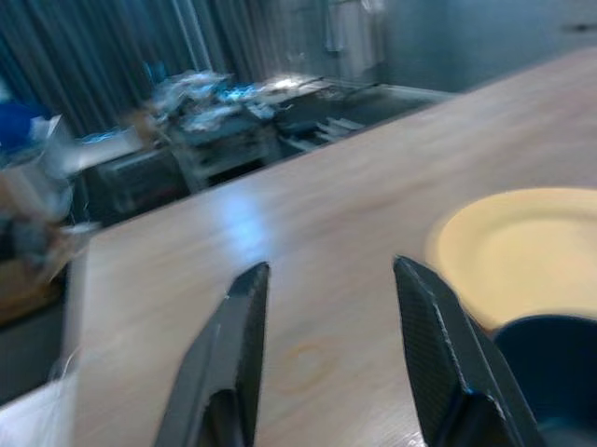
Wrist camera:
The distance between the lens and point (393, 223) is 41.5 cm.
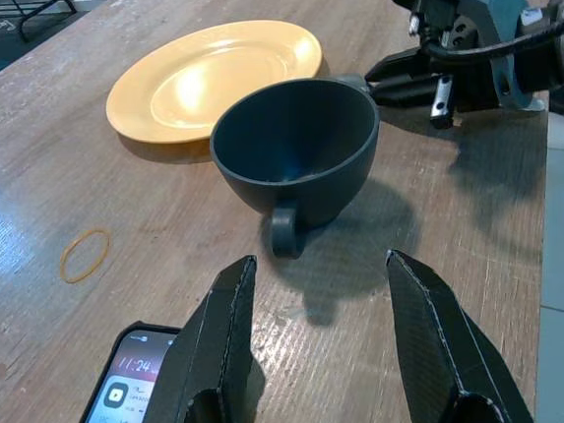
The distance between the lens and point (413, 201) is 26.5 cm.
